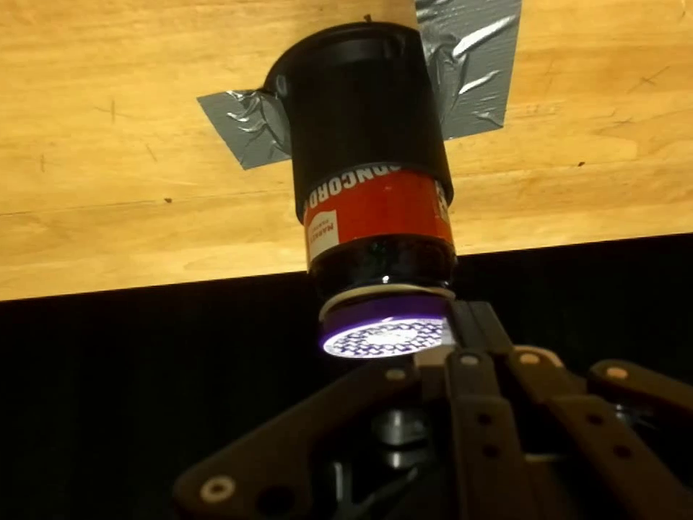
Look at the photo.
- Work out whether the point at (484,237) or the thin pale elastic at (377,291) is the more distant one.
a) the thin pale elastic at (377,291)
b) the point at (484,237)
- b) the point at (484,237)
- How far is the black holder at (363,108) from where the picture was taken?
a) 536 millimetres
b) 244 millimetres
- b) 244 millimetres
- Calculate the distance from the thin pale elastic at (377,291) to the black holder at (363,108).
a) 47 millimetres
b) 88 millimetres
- b) 88 millimetres
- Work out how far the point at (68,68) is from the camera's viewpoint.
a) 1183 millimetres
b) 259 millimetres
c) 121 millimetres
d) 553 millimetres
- b) 259 millimetres
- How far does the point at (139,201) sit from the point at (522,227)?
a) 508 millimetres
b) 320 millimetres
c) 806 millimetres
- b) 320 millimetres
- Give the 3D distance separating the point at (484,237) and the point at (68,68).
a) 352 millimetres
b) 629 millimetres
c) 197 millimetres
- a) 352 millimetres
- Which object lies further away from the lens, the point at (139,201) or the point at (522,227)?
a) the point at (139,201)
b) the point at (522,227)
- b) the point at (522,227)
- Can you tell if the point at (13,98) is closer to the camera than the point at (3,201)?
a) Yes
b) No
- a) Yes
